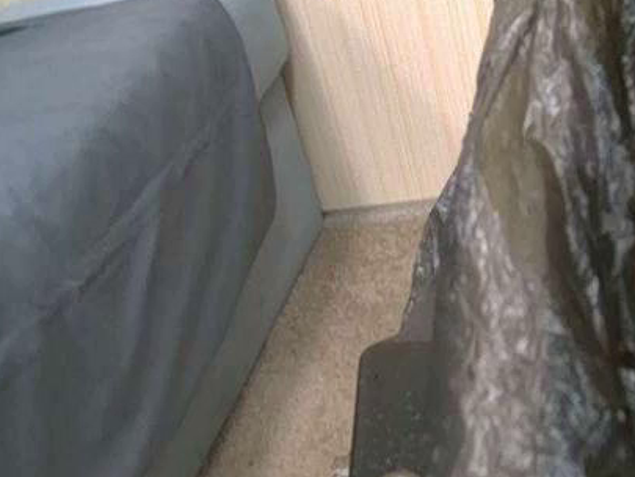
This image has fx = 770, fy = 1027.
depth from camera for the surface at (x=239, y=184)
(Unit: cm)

73.9 centimeters

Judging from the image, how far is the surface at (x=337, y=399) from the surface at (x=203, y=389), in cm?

13.2 centimeters

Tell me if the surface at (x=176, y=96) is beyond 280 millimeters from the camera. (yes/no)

yes

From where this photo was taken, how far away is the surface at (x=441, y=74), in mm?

857 millimeters

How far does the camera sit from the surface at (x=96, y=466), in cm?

56.3 centimeters

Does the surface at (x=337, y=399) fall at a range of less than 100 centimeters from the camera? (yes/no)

yes

